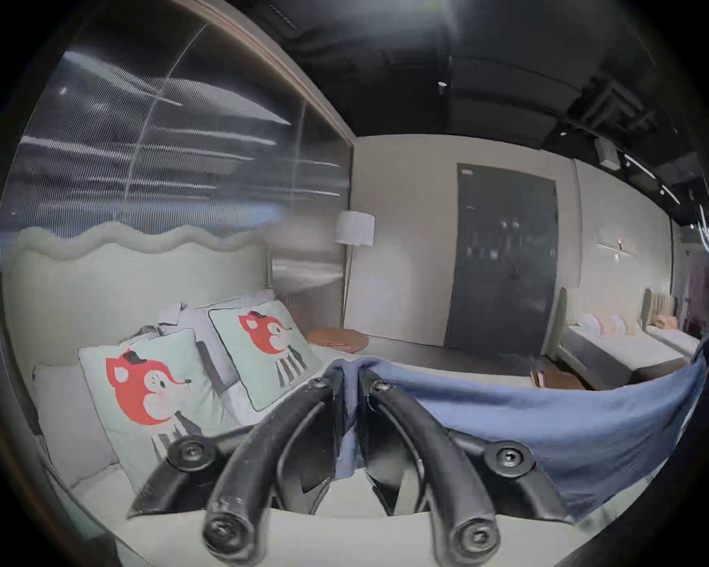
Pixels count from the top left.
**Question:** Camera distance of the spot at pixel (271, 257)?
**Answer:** 1.43m

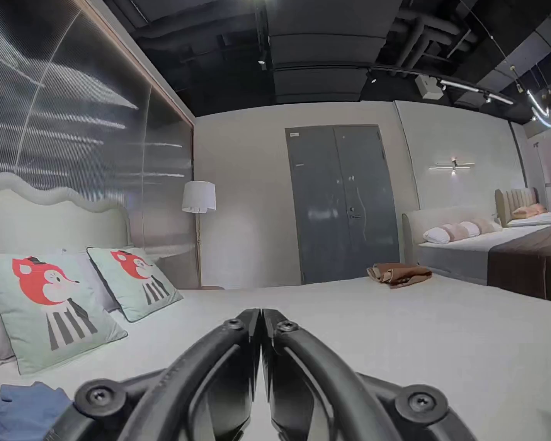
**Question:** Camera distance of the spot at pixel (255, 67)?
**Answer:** 3.09m

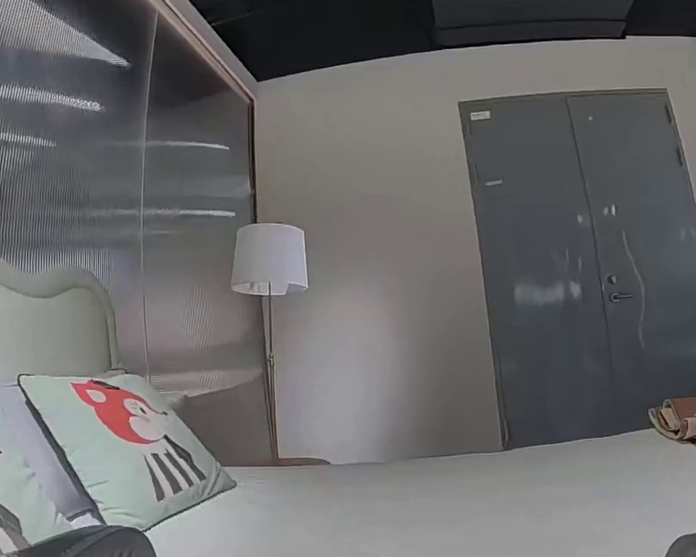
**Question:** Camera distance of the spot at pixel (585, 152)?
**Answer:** 2.82m

